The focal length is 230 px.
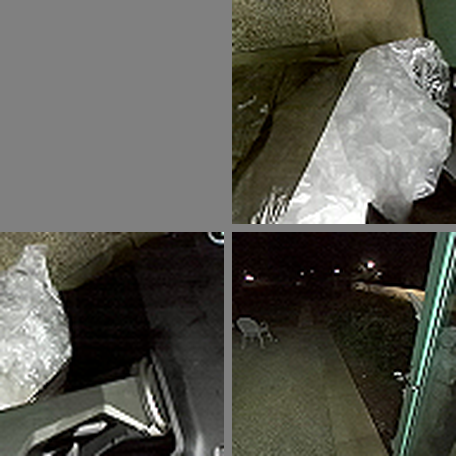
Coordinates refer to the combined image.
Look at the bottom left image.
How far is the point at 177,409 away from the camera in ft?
1.273

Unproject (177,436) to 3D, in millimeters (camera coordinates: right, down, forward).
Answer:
(105, 150, 367)

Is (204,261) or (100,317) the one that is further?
(100,317)

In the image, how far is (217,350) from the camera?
381 mm

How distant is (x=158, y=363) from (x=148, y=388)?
0.187ft

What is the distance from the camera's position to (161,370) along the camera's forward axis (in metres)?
0.384

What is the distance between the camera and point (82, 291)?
21.83 inches

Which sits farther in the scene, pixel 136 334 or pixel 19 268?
pixel 136 334

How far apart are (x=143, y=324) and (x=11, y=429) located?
32.7 centimetres

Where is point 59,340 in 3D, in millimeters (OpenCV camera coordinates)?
(-77, -6, 344)

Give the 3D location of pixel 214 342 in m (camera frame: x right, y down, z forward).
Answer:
(0.174, -0.002, 0.384)

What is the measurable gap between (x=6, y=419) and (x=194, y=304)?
1.161 feet

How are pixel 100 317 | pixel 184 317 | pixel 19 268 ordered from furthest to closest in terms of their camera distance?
pixel 100 317 > pixel 184 317 > pixel 19 268

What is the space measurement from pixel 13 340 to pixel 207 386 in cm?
30.4

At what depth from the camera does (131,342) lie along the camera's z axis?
17.76 inches

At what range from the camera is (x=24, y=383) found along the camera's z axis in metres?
0.297

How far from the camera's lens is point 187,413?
383 millimetres

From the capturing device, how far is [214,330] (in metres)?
0.387

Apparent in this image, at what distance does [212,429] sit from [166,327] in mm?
189

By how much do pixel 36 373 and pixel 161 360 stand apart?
216mm

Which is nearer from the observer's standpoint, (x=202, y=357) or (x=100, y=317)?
(x=202, y=357)

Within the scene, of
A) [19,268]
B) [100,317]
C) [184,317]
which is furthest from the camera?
[100,317]

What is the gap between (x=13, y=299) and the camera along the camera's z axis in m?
0.315
